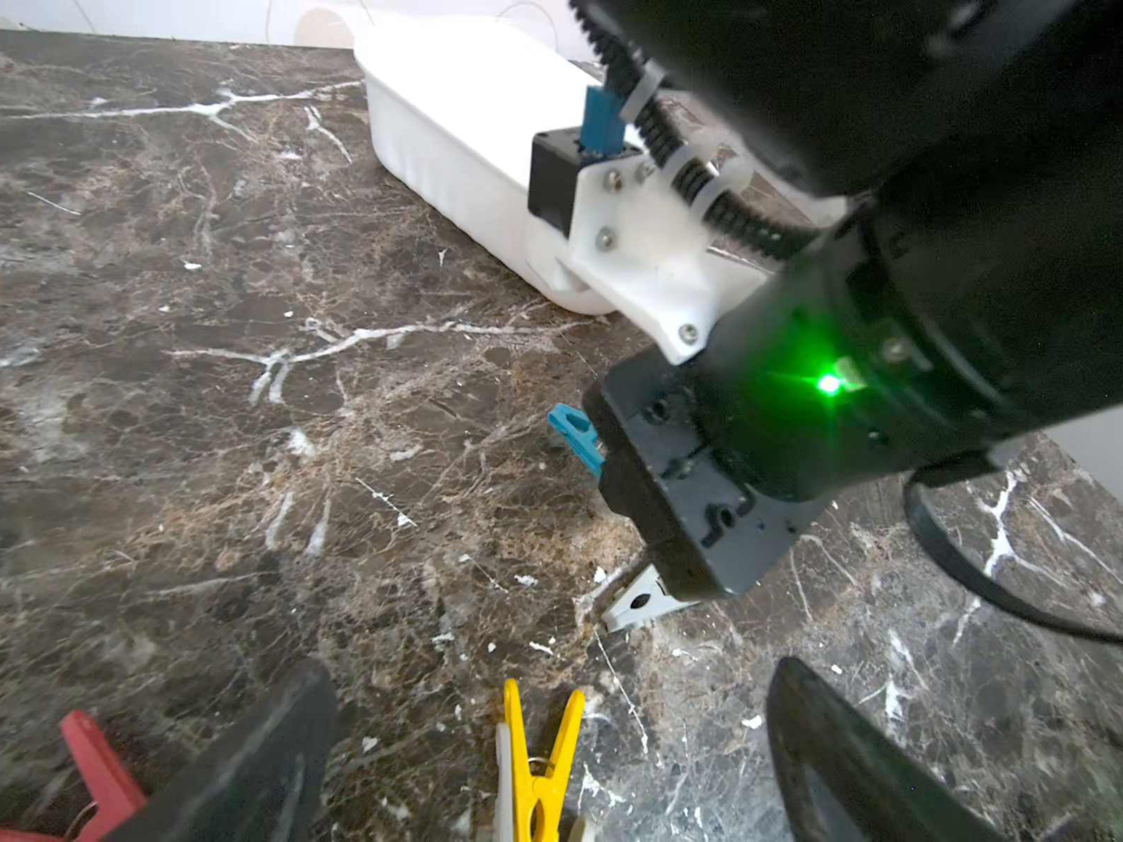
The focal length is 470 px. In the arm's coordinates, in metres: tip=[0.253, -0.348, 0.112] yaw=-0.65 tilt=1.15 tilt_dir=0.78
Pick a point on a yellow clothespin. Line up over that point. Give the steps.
Yellow clothespin: at (538, 792)
Going straight down, the gripper lands at: (465, 741)
Gap right in the image ~ 0.024 m
Gap up in the image ~ -0.014 m
Image right, in the arm's axes = (cos(yaw), sin(yaw)) = (cos(-0.65), sin(-0.65)) = (0.796, -0.605)
Image up, in the arm's axes = (-sin(yaw), cos(yaw)) = (0.605, 0.796)
Move = gap right * image right + gap up * image up = 0.024 * (0.796, -0.605) + (-0.014) * (0.605, 0.796) = (0.011, -0.026) m
New position = tip + move = (0.253, -0.348) + (0.011, -0.026) = (0.264, -0.374) m
Distance to move = sqrt(0.011**2 + (-0.026)**2) = 0.028 m
Lined up to begin with (within 0.02 m)? 0.028 >= 0.02, so no
